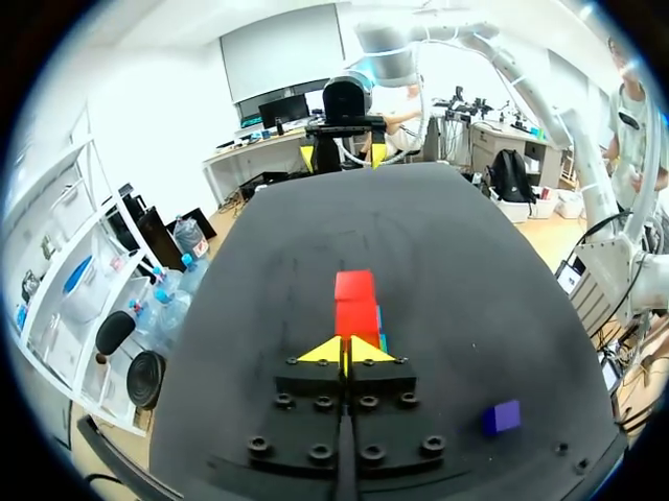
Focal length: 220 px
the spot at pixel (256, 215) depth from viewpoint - 57 cm
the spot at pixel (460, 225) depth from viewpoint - 41 cm
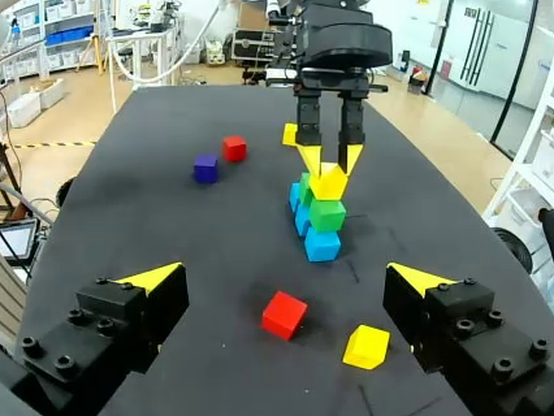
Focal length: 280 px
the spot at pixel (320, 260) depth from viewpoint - 31 cm
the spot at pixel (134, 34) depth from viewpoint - 160 cm
